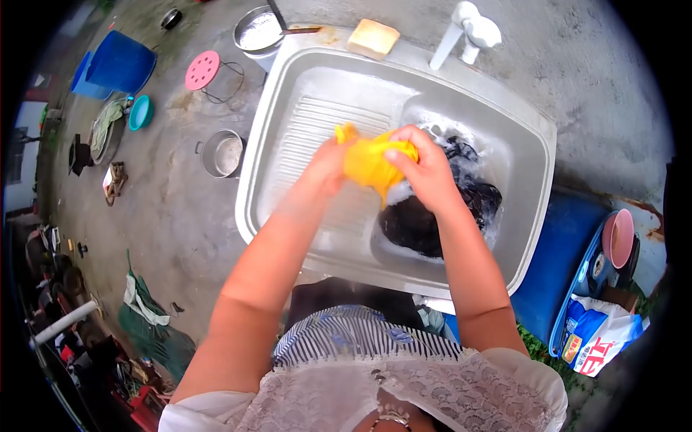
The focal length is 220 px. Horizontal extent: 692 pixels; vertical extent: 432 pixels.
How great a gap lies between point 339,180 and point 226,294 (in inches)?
9.77

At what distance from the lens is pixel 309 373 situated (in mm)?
199

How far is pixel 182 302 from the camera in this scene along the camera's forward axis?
5.059 feet

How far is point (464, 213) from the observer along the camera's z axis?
29.0 centimetres

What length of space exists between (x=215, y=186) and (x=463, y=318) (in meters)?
1.719

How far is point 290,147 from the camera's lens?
50.2 cm

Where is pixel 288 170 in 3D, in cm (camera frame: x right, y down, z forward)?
(-12.8, -10.4, 50.8)

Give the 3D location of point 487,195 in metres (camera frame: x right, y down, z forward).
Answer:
(0.473, -0.059, 0.610)

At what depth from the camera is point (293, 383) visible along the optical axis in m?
0.180

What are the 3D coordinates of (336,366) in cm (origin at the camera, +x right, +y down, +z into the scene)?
(-0.7, 17.9, 21.4)

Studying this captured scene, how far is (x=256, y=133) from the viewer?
1.449 ft

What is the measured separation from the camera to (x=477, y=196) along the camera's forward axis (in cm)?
62.0

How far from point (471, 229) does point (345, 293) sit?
22.37 inches

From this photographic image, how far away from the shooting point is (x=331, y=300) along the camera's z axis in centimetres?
76.8

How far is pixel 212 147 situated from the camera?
1.399m
